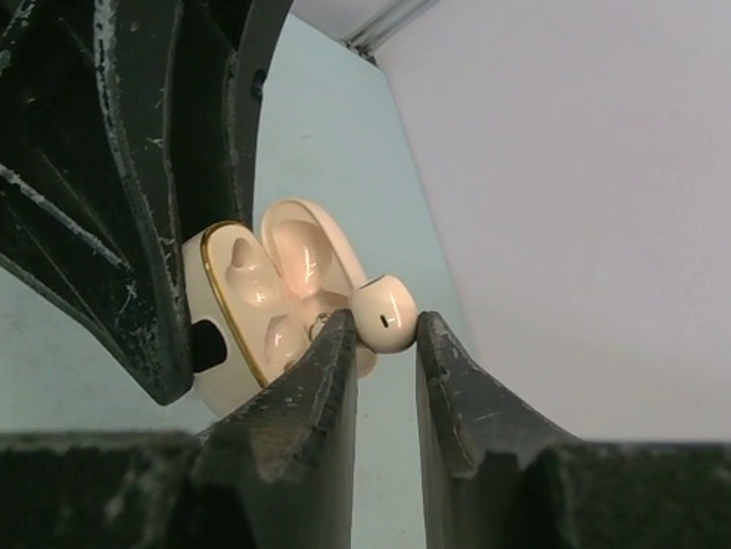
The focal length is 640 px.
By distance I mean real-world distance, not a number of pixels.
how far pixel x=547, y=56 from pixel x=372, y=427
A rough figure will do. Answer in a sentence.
The actual distance between pixel x=547, y=56 and pixel x=372, y=427 is close to 522mm.
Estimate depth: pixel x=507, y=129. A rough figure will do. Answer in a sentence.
Pixel x=507, y=129 sits 823mm from the camera.
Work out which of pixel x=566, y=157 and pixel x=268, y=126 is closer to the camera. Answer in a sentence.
Of pixel x=566, y=157 and pixel x=268, y=126, nearest the camera position is pixel x=268, y=126.
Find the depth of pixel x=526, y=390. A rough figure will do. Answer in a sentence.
The camera is separated from pixel x=526, y=390 by 765mm.
